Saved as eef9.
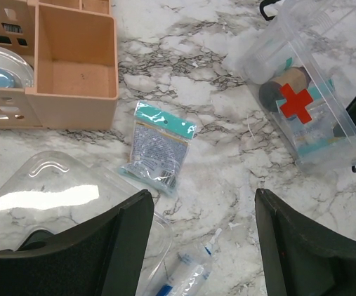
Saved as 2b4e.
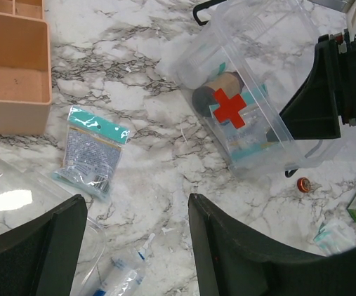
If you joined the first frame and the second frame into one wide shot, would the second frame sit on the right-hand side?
yes
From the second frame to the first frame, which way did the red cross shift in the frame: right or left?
right
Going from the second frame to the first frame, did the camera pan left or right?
left
